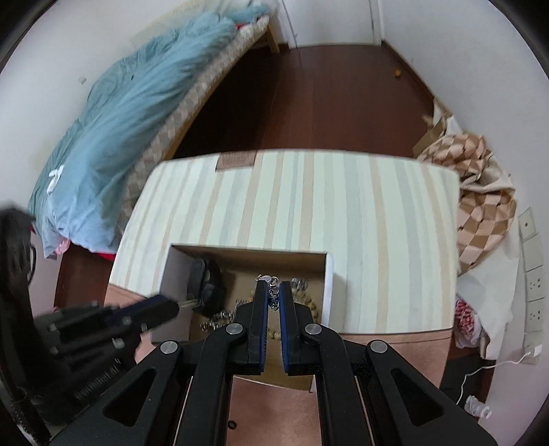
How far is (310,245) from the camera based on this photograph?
0.827ft

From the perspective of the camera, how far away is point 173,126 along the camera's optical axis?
1.713 feet

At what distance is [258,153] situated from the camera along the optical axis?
33.5 centimetres

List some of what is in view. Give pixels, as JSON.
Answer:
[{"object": "silver chain", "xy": [273, 293]}]

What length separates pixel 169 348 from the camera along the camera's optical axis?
0.209 ft

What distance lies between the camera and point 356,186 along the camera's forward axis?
0.869 ft

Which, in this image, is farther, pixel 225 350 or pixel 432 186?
pixel 432 186

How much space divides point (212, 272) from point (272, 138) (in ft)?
2.966

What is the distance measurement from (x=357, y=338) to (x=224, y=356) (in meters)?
0.185

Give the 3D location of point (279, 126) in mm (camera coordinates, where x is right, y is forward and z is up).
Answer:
(34, 997, 554)

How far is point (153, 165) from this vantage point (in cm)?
49.0

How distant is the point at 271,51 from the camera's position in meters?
1.508

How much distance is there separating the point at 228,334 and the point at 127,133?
1.726 ft

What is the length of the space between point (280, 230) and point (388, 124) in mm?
965

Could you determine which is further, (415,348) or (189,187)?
(189,187)

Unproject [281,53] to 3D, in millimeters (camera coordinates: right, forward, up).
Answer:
(79, 1472, 1706)

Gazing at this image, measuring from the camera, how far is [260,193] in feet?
0.989

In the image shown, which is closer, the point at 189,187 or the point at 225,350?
the point at 225,350
